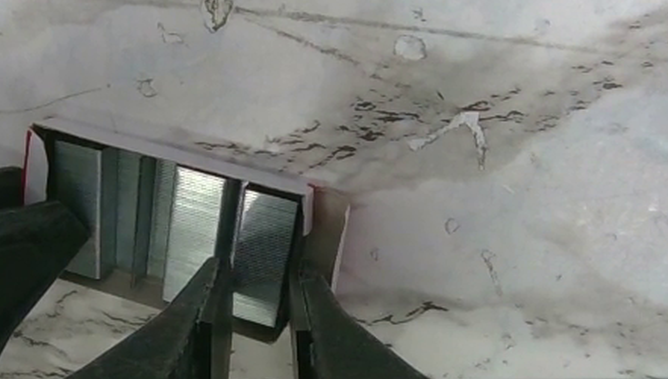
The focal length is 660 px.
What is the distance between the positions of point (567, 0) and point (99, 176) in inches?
4.18

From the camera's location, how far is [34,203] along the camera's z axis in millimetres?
149

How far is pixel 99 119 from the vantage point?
154mm

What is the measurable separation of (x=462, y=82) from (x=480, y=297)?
4.9 cm

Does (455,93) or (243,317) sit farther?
(243,317)

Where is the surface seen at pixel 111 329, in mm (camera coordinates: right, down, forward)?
(-62, 39, 177)

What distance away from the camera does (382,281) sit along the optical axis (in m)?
0.154

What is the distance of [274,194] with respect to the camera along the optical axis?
0.478 ft

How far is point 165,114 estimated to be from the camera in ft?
0.490

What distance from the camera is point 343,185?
147mm

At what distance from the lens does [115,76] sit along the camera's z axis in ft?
0.487

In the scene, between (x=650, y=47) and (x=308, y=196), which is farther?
(x=308, y=196)

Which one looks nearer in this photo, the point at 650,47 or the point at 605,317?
the point at 650,47

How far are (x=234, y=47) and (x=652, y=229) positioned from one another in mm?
94

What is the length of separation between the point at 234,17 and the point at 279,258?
54mm

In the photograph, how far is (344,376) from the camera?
0.081 meters

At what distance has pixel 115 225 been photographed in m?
0.158

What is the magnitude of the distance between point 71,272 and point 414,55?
10.1 centimetres

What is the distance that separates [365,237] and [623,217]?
5.3cm

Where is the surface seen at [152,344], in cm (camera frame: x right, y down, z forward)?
(-2.6, 2.2, 9.2)

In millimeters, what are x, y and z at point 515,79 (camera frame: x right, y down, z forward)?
(35, -22, 131)
